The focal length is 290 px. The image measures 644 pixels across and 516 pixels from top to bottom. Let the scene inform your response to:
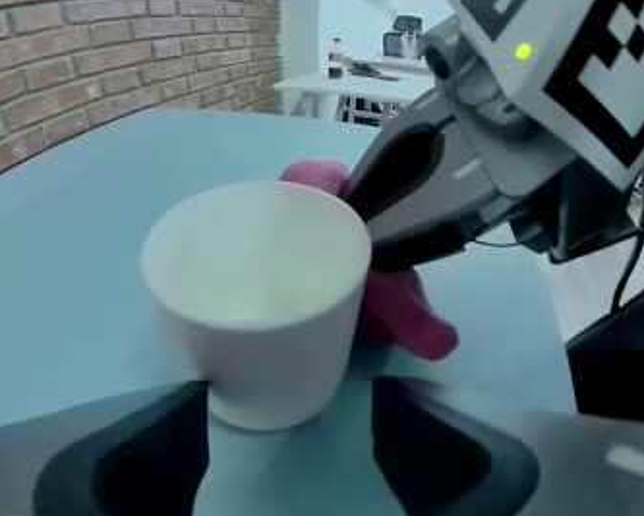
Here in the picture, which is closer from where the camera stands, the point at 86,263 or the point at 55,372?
the point at 55,372

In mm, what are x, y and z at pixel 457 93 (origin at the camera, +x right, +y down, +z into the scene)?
(58, -67, 107)

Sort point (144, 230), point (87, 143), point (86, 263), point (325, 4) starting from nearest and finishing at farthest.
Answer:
point (86, 263)
point (144, 230)
point (87, 143)
point (325, 4)

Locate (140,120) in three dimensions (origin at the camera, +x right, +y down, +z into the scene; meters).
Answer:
(-0.400, -0.306, 0.531)

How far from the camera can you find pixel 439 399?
0.093 m

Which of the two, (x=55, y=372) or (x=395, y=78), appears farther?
(x=395, y=78)

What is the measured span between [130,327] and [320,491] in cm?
14.8

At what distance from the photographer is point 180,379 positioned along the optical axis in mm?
147

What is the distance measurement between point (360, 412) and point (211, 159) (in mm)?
356

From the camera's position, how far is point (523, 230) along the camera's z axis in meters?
0.136

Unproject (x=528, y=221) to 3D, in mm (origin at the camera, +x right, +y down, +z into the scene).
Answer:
(102, -16, 131)

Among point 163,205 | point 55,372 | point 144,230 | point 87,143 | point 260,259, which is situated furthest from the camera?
point 87,143

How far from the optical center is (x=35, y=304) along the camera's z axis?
0.539 ft

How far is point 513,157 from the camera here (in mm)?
88

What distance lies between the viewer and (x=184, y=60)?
2.240ft

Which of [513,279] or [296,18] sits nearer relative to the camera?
[513,279]

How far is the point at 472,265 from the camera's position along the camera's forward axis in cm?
23.8

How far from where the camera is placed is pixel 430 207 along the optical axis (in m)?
0.114

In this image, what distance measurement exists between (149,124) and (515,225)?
2.112 feet

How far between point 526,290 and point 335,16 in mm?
1530

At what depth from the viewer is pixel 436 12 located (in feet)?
10.804

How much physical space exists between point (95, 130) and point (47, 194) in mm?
308

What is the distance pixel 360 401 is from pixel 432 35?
173 mm
